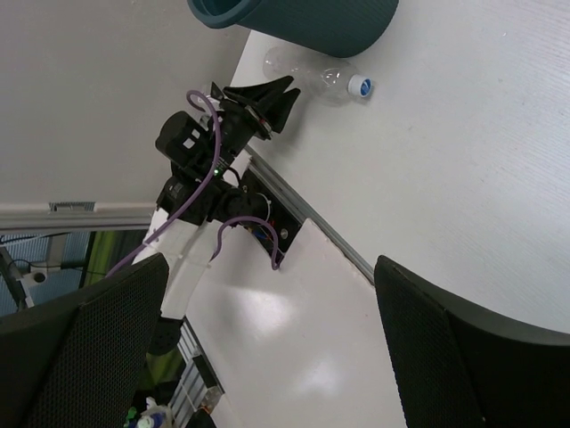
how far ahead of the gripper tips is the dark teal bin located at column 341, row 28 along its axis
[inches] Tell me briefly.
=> The dark teal bin: 16 inches.
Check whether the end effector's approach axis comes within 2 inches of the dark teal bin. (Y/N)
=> N
